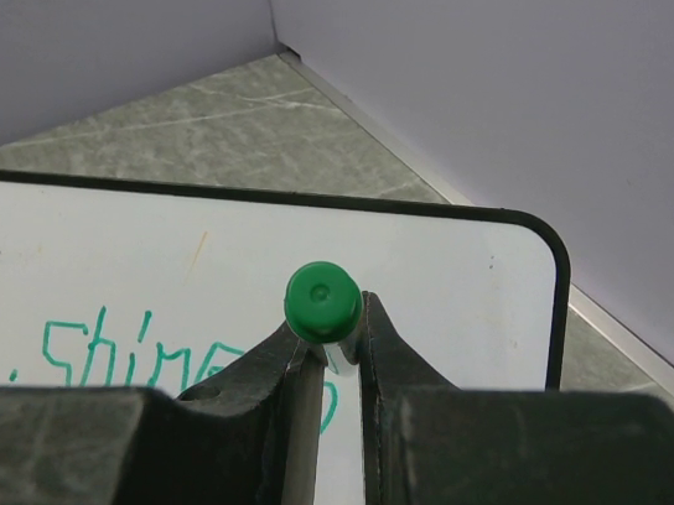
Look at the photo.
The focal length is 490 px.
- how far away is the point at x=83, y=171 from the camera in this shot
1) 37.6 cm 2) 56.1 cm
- 2
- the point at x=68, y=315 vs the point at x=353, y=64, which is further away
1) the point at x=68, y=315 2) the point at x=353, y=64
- 2
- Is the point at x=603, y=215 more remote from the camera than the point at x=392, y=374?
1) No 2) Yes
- 2
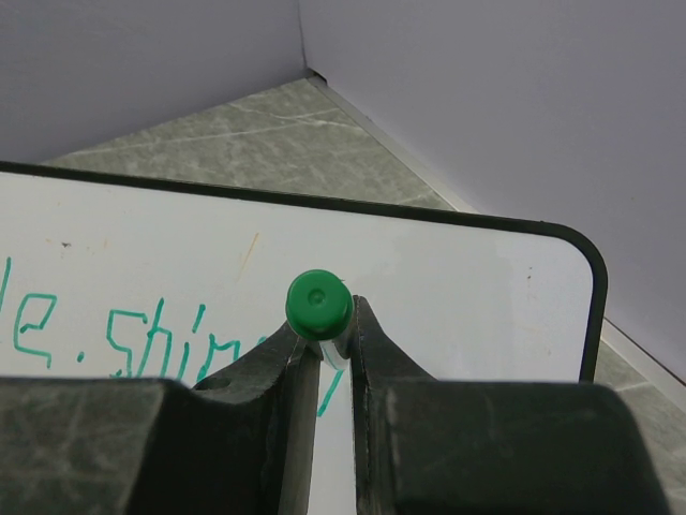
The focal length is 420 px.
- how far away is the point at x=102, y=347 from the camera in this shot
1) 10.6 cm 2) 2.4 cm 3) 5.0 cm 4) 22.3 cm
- 4
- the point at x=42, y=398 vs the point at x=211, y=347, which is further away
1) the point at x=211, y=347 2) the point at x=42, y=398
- 1
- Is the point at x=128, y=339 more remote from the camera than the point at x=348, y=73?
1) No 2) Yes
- 1
